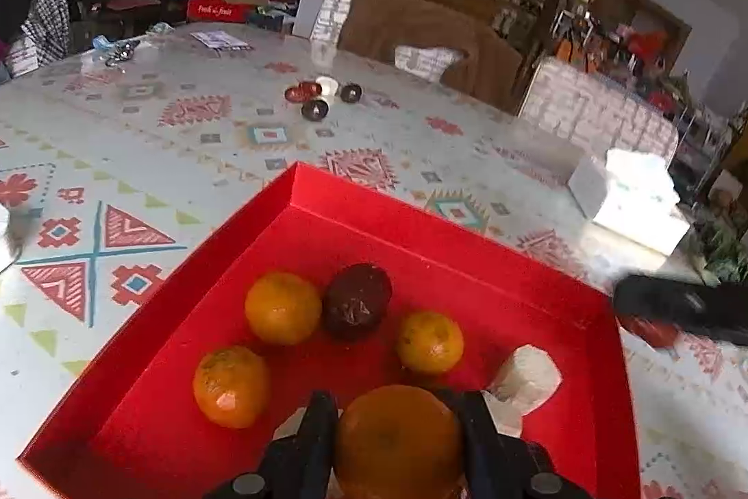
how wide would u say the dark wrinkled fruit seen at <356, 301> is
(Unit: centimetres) 3.1
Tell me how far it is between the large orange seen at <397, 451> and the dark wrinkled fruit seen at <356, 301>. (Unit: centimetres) 10.7
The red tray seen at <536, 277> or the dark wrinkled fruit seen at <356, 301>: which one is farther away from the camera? red tray
